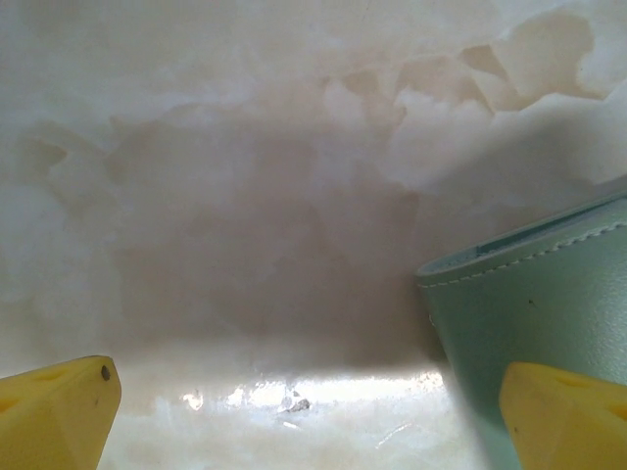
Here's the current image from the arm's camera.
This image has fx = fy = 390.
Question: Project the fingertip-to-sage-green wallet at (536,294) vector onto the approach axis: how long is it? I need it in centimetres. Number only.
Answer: 0.9

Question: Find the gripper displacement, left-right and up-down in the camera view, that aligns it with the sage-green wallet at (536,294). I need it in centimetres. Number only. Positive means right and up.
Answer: (5.5, 1.8)

